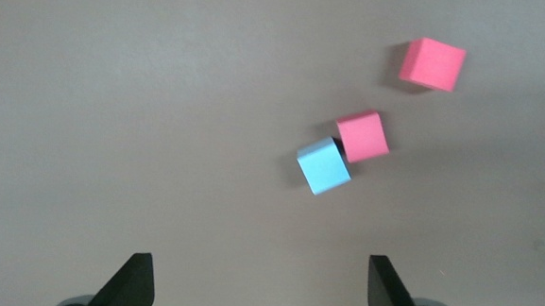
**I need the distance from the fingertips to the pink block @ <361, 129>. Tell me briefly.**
Distance from the fingertips to the pink block @ <361, 129>: 393 millimetres.

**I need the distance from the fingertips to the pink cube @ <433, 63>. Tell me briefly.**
Distance from the fingertips to the pink cube @ <433, 63>: 441 millimetres.

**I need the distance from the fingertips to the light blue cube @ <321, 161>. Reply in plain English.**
Distance from the fingertips to the light blue cube @ <321, 161>: 383 millimetres.

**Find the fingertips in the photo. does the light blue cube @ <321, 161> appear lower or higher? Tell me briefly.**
In the photo, the light blue cube @ <321, 161> appears higher than the fingertips.

